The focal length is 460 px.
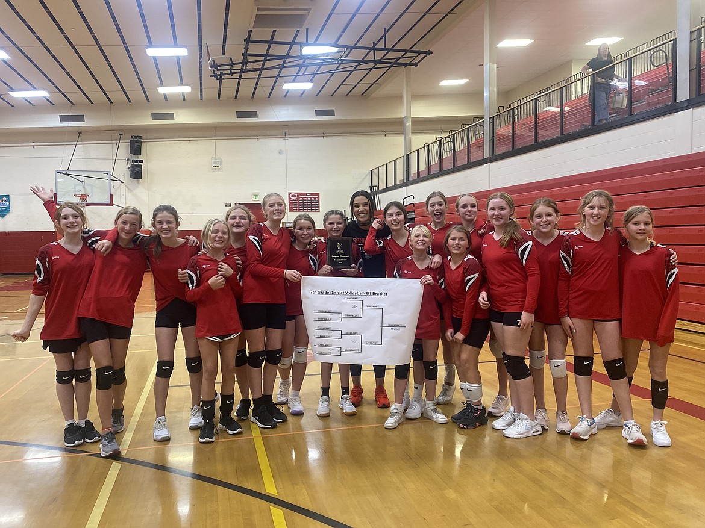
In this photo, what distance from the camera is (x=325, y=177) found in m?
18.9

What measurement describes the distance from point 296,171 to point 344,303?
52.6ft

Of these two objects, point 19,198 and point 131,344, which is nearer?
point 131,344

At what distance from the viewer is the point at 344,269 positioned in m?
3.62

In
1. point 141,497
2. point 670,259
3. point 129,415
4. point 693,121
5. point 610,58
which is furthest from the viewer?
point 610,58

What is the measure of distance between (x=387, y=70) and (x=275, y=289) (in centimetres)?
1321

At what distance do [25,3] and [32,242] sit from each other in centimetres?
1110

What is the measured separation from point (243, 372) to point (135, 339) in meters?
4.34

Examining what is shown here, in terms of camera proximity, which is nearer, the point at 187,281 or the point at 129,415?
the point at 187,281

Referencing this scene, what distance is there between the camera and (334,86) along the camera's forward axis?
16797 millimetres

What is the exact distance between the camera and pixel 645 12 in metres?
11.7

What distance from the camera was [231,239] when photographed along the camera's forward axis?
11.2ft

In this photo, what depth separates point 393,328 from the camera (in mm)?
3359

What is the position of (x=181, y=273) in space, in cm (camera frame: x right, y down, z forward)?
(-119, 6, 319)

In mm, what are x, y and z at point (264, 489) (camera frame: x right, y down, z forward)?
(-494, 1274, 2598)

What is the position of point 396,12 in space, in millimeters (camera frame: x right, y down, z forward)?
(1076, -6107, 11195)

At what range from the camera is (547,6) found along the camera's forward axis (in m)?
11.1

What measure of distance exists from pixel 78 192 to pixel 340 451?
17.2m

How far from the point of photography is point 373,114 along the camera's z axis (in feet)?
59.6

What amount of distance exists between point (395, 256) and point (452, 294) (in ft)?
1.89

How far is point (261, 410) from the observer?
3.50 metres

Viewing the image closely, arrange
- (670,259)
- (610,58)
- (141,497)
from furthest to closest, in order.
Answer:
1. (610,58)
2. (670,259)
3. (141,497)

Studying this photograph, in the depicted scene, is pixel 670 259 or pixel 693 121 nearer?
pixel 670 259
